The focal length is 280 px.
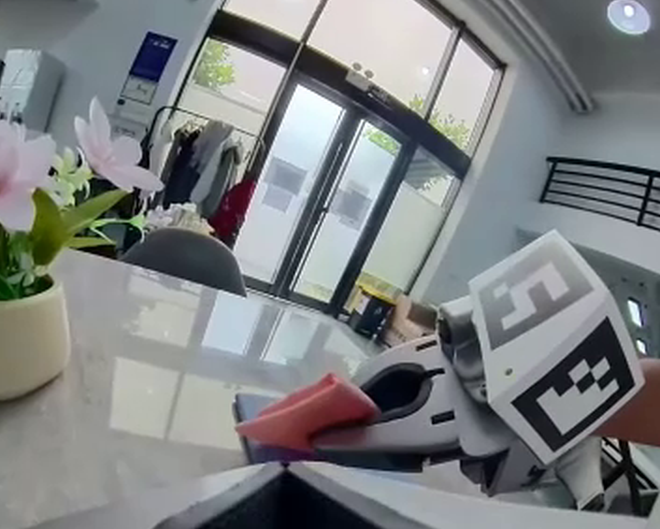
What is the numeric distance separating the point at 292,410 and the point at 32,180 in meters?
0.205

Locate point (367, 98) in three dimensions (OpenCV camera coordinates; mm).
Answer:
(472, -1941, 3224)

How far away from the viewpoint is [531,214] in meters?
4.109

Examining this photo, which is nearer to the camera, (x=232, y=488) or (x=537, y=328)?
(x=232, y=488)

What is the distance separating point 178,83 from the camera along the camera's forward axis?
235.5 centimetres

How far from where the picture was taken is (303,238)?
3357 millimetres

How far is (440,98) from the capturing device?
3584 mm

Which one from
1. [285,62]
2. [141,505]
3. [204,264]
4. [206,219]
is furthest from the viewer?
[285,62]

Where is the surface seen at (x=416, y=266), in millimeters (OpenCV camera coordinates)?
(1186, 7, 3949)

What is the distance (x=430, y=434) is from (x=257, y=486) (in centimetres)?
10.3

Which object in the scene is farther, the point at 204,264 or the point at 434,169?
the point at 434,169

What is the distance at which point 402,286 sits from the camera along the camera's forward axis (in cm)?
394.4

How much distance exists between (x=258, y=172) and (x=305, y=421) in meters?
3.112

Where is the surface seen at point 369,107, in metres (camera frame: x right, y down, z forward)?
(0.490, -1.837, 3.257)

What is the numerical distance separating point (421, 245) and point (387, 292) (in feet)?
2.580

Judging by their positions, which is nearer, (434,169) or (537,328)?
(537,328)

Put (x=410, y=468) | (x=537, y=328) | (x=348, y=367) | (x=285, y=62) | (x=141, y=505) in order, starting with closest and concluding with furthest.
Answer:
(x=141, y=505), (x=537, y=328), (x=410, y=468), (x=348, y=367), (x=285, y=62)

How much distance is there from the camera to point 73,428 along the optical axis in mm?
126

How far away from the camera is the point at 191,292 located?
476mm

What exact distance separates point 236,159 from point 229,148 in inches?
4.84

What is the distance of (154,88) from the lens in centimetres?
219.8

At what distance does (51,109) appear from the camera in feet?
5.935

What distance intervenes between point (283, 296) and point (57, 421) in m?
3.308
